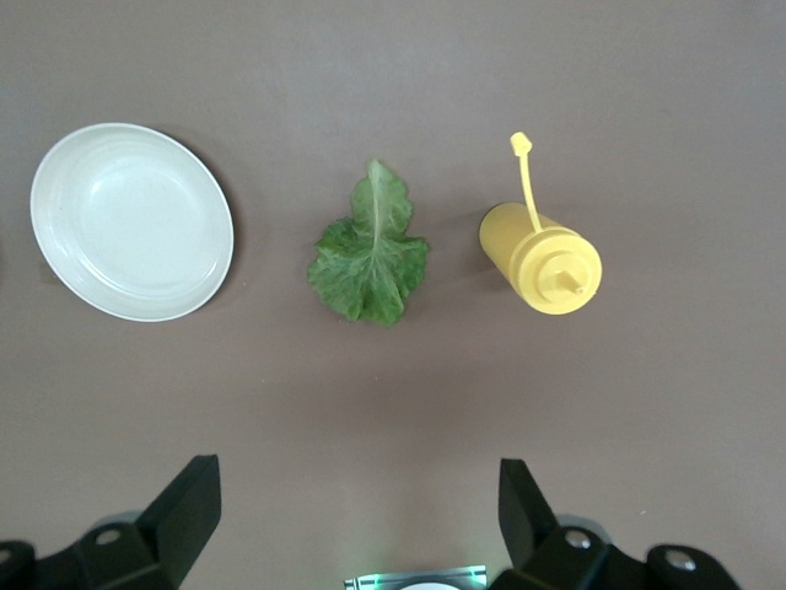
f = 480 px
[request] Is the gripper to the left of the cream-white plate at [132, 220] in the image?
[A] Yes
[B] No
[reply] B
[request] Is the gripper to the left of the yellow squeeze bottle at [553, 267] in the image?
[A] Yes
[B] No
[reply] A
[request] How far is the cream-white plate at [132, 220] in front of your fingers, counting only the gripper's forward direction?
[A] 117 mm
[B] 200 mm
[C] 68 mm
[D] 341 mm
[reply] D
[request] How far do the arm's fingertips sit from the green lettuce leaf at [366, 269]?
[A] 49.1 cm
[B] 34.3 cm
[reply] B
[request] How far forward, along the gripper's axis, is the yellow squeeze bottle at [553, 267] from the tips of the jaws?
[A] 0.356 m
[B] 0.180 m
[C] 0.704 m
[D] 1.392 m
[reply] B
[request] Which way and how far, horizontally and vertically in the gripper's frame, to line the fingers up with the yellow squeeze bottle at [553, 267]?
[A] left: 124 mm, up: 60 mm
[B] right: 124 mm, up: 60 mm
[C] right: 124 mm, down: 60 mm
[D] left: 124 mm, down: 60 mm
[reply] B
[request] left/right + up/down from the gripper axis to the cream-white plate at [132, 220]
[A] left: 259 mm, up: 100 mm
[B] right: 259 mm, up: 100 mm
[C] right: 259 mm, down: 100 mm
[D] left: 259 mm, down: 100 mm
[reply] A
